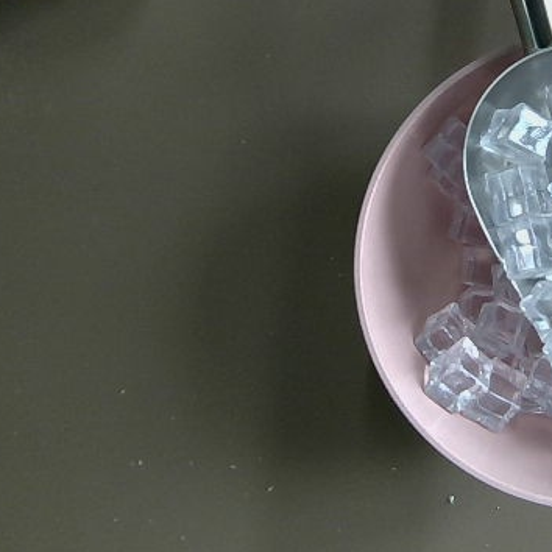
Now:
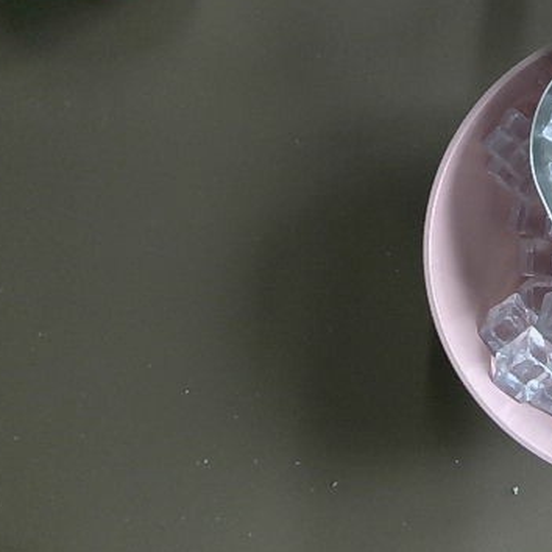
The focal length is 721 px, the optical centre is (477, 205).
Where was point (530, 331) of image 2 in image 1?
[464, 341]
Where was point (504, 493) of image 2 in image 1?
[440, 502]
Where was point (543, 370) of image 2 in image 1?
[474, 382]
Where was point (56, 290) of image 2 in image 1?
out of view
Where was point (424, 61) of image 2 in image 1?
[374, 65]
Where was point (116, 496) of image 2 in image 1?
[47, 496]
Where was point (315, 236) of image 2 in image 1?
[258, 238]
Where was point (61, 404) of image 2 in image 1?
out of view
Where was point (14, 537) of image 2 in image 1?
out of view
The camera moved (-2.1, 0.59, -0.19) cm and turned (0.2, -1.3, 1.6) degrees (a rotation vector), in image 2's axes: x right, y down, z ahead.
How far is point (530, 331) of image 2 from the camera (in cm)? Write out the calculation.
Match in image 1: (464, 341)
Lens distortion: small
With the camera's turn undone = (464, 341) rotated by (-0.2, 1.3, -1.6) degrees = (484, 344)
Shift in x = 484 - 530 = -46 px
Pixels from centre = 484 - 477 = 7 px
Depth = (focal length × move right - pixels from centre × move ahead) / shift = (721 × (-2.1) - 7 × (-0.19)) / (-46) = (-1514.1 - (-1.33)) / (-46) = -1512.77 / (-46) = 32.9 cm
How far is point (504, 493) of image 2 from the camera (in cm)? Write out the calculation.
Match in image 1: (440, 502)
Lens distortion: small
With the camera's turn undone = (440, 502) rotated by (-0.2, 1.3, -1.6) degrees = (465, 505)
Shift in x = 465 - 504 = -39 px
Pixels from centre = 465 - 477 = -12 px
Depth = (focal length × move right - pixels from centre × move ahead) / shift = (721 × (-2.1) - (-12) × (-0.19)) / (-39) = (-1514.1 - 2.28) / (-39) = -1516.38 / (-39) = 38.9 cm
